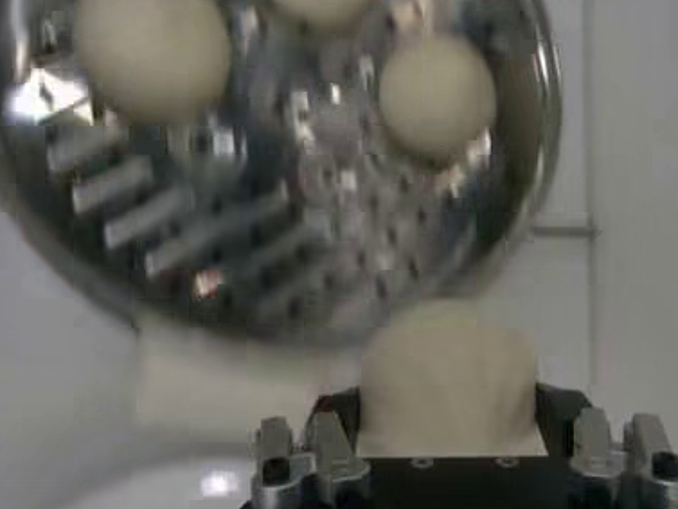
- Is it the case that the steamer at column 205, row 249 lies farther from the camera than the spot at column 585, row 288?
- Nope.
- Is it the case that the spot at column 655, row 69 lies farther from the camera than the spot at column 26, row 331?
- Yep.
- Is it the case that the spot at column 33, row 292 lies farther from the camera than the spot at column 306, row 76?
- Yep.
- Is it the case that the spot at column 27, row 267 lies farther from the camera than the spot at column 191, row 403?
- Yep.
